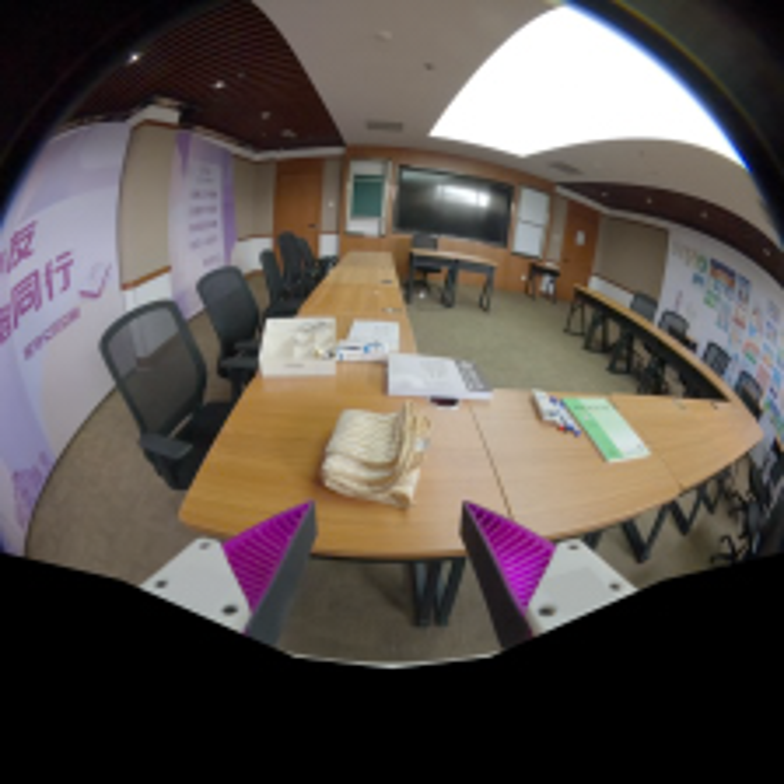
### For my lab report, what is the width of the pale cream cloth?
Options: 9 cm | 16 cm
16 cm

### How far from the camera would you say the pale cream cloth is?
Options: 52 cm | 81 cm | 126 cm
52 cm

